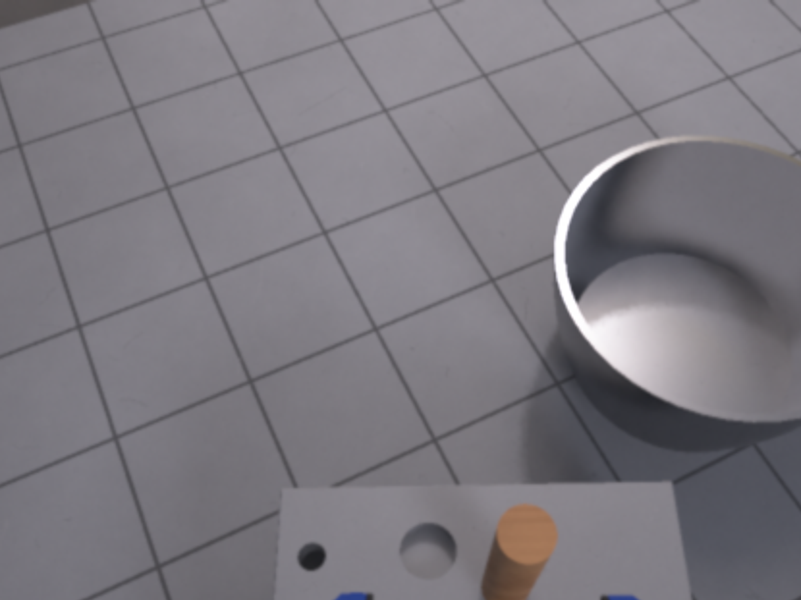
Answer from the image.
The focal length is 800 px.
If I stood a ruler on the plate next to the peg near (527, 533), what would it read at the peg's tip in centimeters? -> About 5.5 cm.
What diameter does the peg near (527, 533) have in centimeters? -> About 1.3 cm.
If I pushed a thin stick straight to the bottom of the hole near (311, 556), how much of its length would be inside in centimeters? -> About 0.9 cm.
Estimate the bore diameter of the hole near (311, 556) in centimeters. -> About 0.8 cm.
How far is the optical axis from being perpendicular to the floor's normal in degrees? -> About 58 deg.
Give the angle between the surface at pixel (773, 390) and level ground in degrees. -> About 1 deg.
